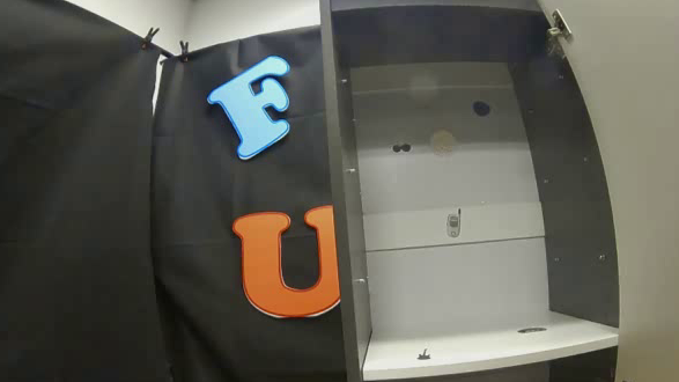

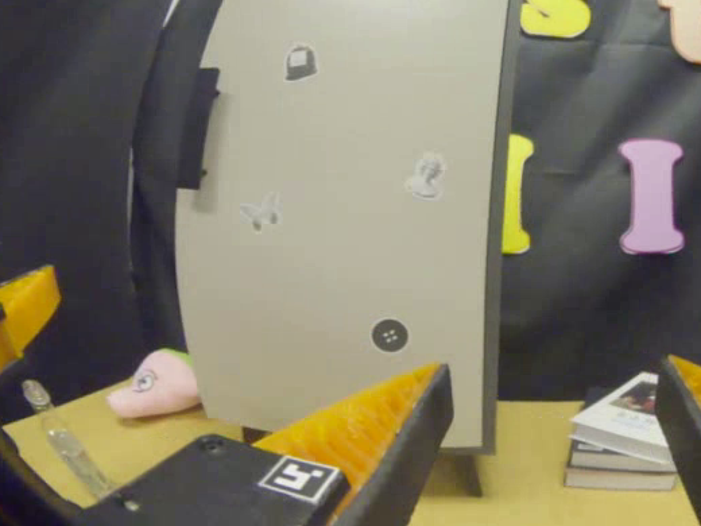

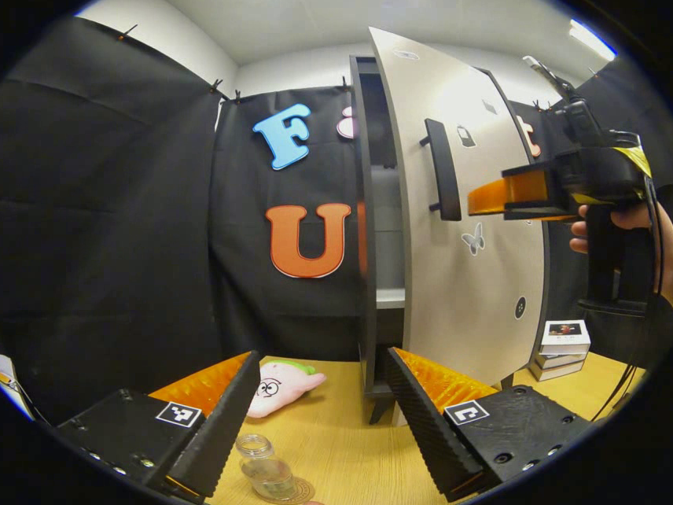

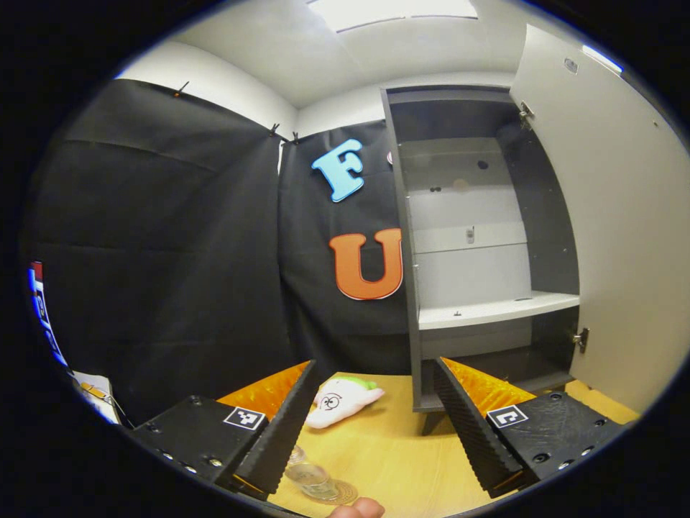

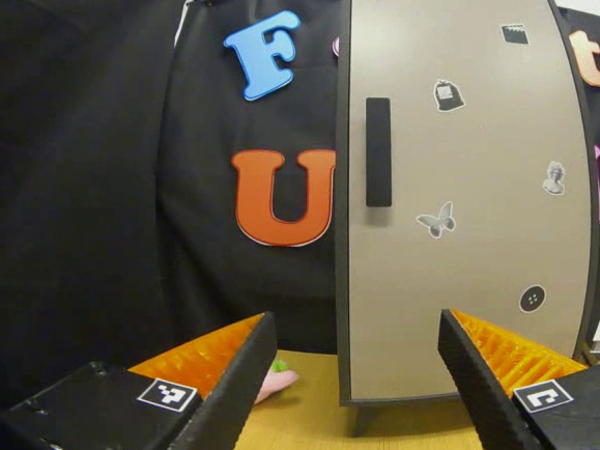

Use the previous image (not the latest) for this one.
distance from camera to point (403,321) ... 794 mm
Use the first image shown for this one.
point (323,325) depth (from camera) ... 814 mm
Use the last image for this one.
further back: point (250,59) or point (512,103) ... point (250,59)
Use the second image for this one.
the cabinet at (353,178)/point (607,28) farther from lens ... point (607,28)
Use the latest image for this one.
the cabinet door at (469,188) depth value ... 390 mm
